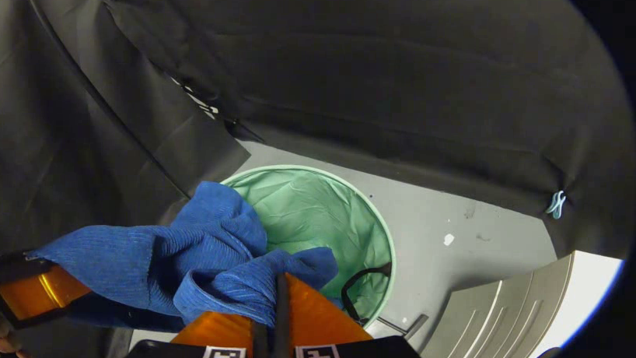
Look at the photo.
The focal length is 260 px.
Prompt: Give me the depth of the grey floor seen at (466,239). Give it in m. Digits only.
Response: 0.792

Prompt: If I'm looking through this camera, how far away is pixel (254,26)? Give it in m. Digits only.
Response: 0.545

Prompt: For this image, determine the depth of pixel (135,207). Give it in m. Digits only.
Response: 0.857

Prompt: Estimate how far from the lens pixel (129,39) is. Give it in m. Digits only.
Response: 0.548

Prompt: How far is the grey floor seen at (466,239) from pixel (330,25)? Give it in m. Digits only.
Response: 0.890

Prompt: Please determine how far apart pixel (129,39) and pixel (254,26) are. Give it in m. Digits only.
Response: 0.482

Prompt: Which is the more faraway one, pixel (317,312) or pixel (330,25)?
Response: pixel (330,25)

